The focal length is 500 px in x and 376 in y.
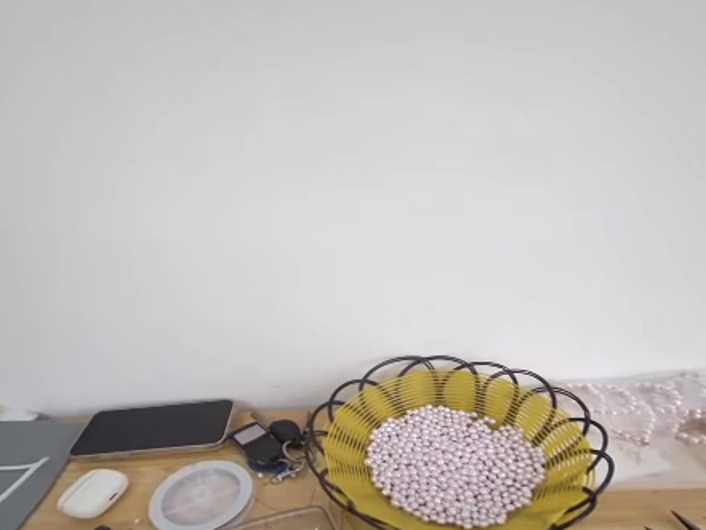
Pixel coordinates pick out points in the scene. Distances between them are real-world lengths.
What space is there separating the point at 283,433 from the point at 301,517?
103 millimetres

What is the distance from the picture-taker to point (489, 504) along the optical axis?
0.332 m

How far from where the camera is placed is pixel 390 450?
39.4 cm

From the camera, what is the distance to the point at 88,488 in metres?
0.387

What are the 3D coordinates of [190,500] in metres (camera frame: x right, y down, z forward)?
(-0.130, 0.252, 0.377)

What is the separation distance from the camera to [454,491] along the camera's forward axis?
1.136 feet

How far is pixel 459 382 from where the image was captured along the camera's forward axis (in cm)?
44.6

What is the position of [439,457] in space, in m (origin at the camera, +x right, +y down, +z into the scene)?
(0.070, 0.207, 0.380)

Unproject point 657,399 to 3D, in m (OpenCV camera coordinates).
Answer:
(0.267, 0.159, 0.422)

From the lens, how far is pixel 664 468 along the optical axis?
1.213 ft

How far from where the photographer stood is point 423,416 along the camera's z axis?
0.430 meters

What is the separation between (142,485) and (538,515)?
321 millimetres

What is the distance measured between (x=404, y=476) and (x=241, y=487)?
0.133 metres

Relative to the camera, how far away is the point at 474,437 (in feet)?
1.308

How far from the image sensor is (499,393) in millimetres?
428
